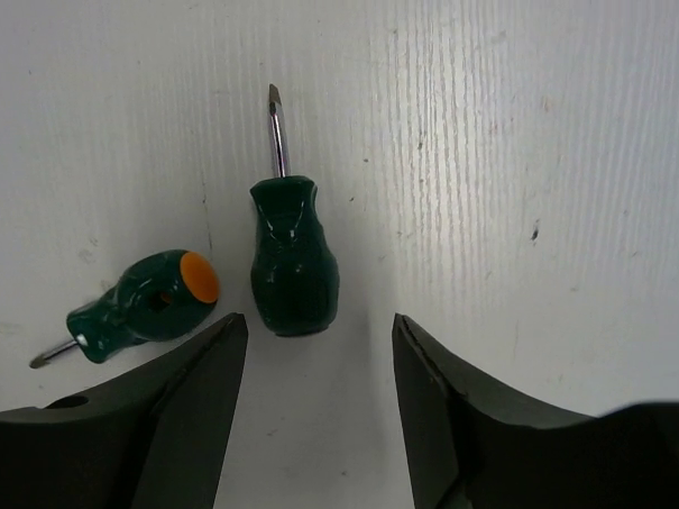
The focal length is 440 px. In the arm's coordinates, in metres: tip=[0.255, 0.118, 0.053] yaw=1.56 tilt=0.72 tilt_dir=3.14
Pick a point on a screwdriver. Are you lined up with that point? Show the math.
Screwdriver: at (164, 294)
Where the gripper would land, going straight down: (319, 314)
Gap right in the picture: about -0.057 m
Gap up in the picture: about 0.007 m
Picture right, in the arm's axes = (cos(yaw), sin(yaw)) = (cos(1.56), sin(1.56)) = (0.011, 1.000)
Picture up, in the arm's axes = (-sin(yaw), cos(yaw)) = (-1.000, 0.011)
Move = gap right * picture right + gap up * picture up = -0.057 * (0.011, 1.000) + 0.007 * (-1.000, 0.011) = (-0.008, -0.057) m
Goal = tip + move = (0.255, 0.118) + (-0.008, -0.057) = (0.247, 0.061) m
Length of the move = sqrt((-0.008)^2 + (-0.057)^2) = 0.058 m
Lined up (within 0.02 m)? 0.058 >= 0.02, so no
